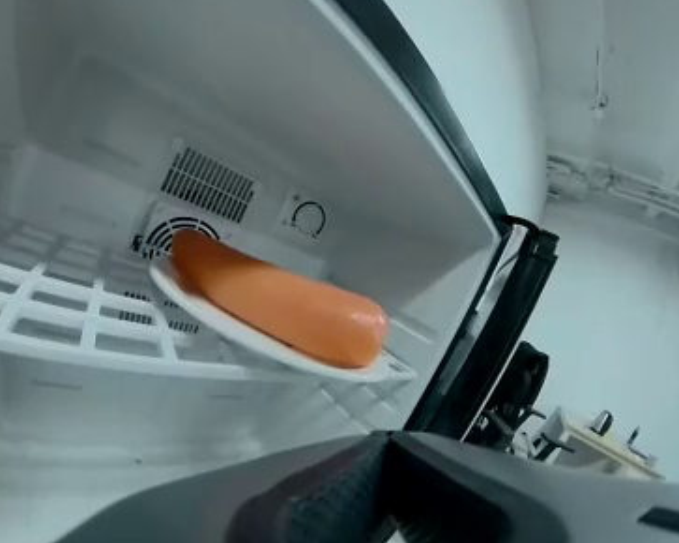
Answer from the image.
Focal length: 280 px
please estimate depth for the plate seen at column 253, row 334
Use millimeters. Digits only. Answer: 165
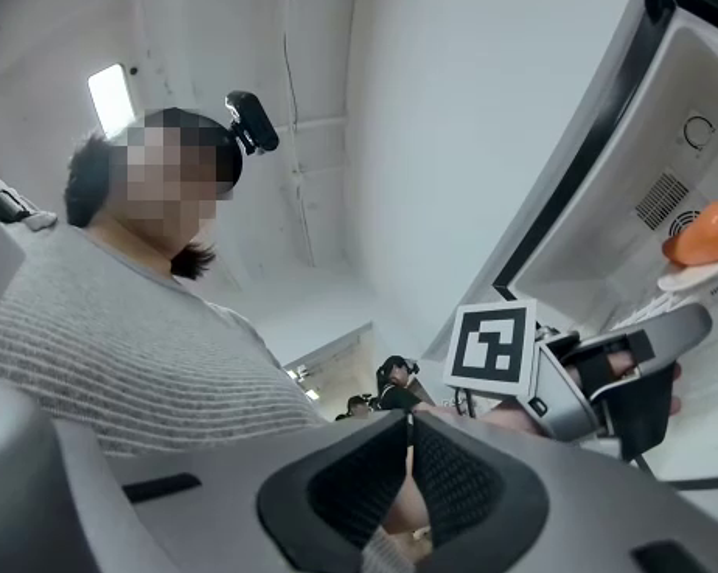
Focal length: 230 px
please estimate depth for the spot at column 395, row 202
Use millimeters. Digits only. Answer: 1543
